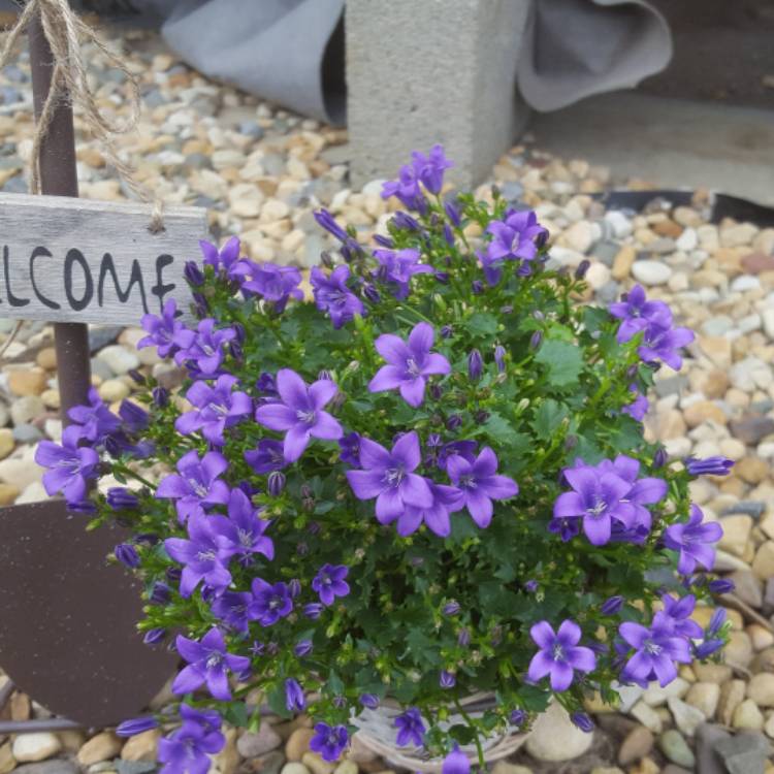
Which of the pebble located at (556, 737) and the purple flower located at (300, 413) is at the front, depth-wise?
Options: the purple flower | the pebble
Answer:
the purple flower
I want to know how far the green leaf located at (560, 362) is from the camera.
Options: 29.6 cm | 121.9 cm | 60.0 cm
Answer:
60.0 cm
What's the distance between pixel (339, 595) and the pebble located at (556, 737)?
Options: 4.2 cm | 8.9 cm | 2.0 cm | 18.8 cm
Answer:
18.8 cm
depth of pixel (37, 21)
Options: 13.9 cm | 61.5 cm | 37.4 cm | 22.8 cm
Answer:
61.5 cm
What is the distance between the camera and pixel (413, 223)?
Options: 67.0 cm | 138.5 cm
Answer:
67.0 cm
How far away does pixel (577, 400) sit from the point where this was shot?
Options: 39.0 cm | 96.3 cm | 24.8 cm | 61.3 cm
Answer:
61.3 cm
